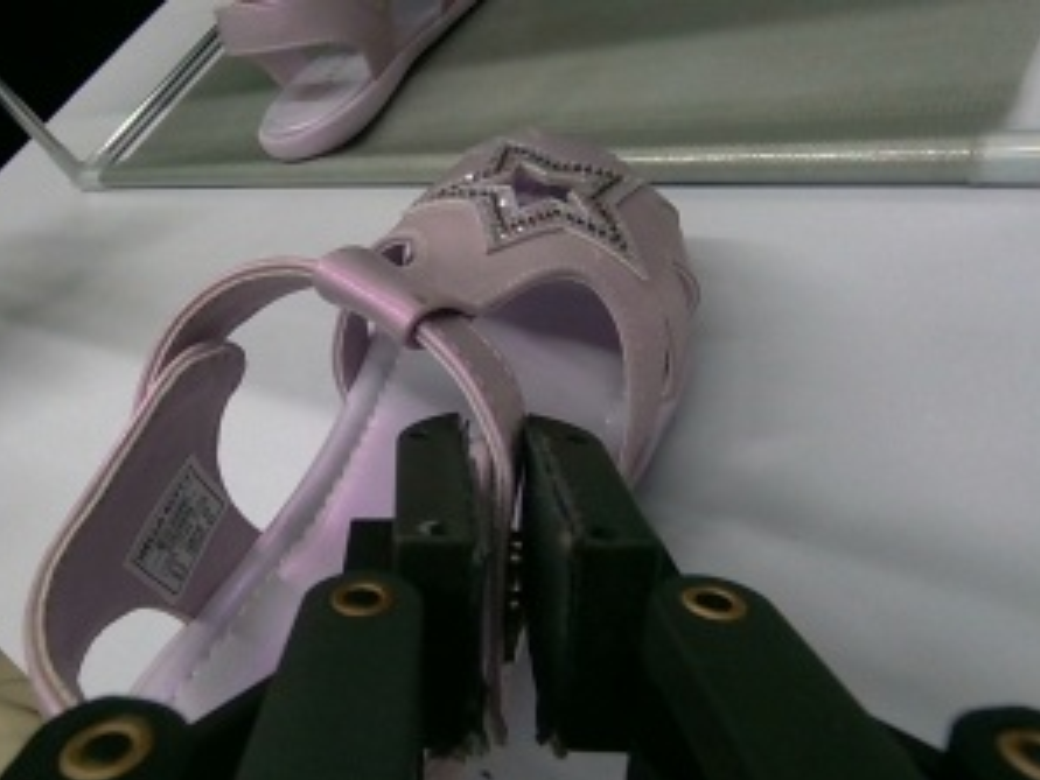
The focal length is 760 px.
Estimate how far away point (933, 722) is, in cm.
12.1
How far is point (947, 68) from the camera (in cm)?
19.5
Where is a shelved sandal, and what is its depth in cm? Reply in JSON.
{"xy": [341, 36], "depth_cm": 29.6}
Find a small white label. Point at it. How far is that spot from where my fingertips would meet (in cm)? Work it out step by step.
Where the fingertips would meet: pixel (475, 463), depth ≈ 11.2 cm
Small white label: pixel (166, 554), depth ≈ 13.4 cm
Ahead = object depth − fingertip depth = 13.4 − 11.2 = 2.2 cm
Right of the fingertips ≈ -5.3 cm
Down from the fingertips ≈ 1.7 cm
Distance = √(ahead² + right² + down²) = √(2.2² + (-5.3)² + 1.7²) = 6.0 cm
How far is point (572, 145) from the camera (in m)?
0.17
